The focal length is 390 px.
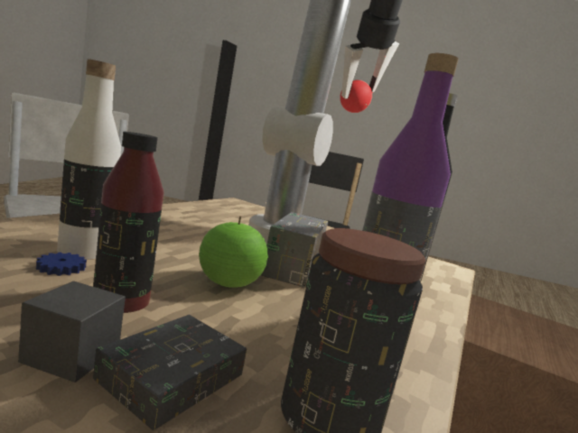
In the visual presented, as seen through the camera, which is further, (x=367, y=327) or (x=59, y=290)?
(x=59, y=290)

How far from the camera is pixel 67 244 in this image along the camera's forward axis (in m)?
0.464

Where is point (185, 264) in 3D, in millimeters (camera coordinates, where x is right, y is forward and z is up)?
(-138, 517, -64)

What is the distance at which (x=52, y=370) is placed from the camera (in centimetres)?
27.0

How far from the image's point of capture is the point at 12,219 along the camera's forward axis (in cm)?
55.3

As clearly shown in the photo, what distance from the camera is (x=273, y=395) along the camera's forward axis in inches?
11.66

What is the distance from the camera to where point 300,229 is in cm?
53.0

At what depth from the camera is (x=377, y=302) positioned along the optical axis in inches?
8.85

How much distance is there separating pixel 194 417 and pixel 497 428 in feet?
4.516

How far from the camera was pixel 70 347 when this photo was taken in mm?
263

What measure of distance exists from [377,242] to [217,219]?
22.08 inches

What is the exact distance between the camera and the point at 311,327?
0.247 metres

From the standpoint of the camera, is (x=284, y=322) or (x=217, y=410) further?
(x=284, y=322)

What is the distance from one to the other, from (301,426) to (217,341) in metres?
0.092

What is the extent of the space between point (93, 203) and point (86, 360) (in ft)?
0.772

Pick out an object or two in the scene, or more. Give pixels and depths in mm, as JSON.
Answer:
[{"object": "bottle", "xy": [130, 223], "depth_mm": 349}, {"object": "box", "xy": [168, 368], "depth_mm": 263}, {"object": "gear", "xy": [60, 263], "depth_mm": 425}]

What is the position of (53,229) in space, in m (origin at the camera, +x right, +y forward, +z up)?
(-0.331, 0.547, -0.018)

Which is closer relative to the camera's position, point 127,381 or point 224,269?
point 127,381
